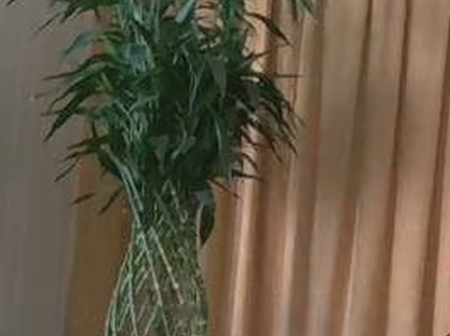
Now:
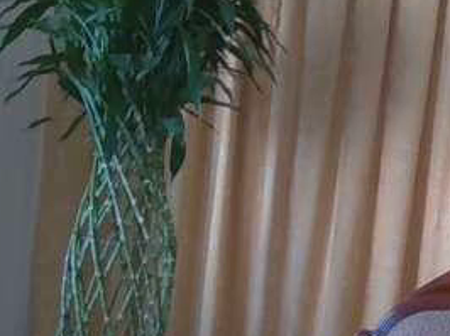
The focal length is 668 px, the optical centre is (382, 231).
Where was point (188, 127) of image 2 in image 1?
[217, 198]
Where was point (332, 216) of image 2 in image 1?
[350, 276]
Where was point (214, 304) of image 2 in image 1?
out of view
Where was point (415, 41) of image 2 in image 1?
[423, 111]
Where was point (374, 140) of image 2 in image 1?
[388, 204]
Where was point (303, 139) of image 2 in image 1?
[321, 204]
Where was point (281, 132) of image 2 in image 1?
[300, 198]
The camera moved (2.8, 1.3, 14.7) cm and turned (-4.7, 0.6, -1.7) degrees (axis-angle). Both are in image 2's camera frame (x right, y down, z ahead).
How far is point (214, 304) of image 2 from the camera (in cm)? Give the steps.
Same point in image 1: out of view, so can't triangulate
Depth ≈ 252.0 cm
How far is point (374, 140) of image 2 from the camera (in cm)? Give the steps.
Same point in image 1: (388, 204)
Lens distortion: small
Without the rotation = (388, 204) rotated by (4.7, -0.6, 1.7) degrees = (383, 149)
Parallax in x = 383 - 374 = 9 px, too small to triangulate
Depth ≈ 242.7 cm
